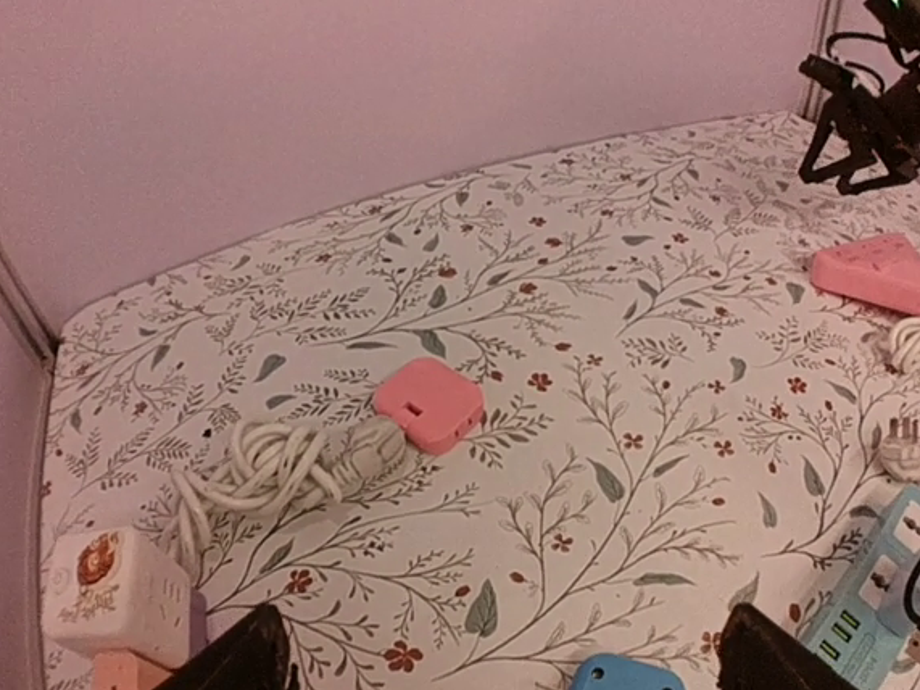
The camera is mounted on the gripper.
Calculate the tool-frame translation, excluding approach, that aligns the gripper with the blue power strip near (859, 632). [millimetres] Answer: 184 mm right, 133 mm down.
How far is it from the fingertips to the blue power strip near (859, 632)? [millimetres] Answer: 240 mm.
